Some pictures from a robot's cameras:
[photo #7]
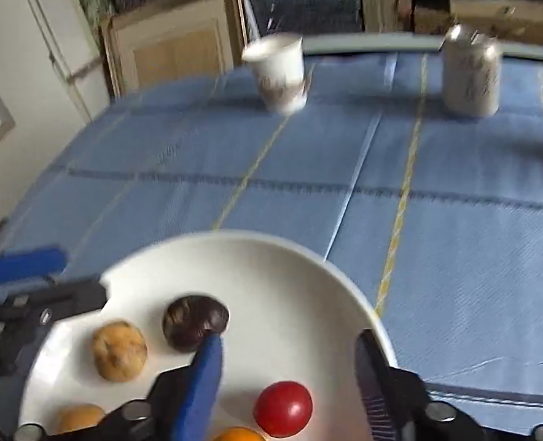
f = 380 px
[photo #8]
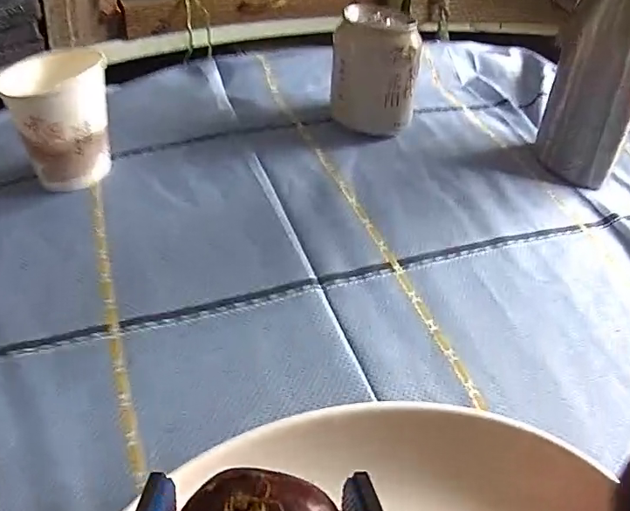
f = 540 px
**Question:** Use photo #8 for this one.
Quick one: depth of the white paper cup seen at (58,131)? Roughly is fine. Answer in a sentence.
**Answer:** It's about 0.31 meters away.

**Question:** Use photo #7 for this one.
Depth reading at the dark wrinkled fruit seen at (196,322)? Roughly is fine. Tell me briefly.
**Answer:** 0.24 meters, roughly.

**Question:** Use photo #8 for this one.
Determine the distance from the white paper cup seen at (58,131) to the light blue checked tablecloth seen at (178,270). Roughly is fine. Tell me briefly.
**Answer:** Approximately 0.13 meters.

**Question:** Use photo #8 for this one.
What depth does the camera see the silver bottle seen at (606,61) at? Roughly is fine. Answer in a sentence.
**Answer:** The depth is 0.34 meters.

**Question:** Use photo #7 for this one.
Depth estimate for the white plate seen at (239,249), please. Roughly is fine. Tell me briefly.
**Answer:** Around 0.27 meters.

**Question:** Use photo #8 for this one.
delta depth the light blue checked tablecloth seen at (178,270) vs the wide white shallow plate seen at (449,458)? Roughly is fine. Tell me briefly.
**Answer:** By about 0.10 meters.

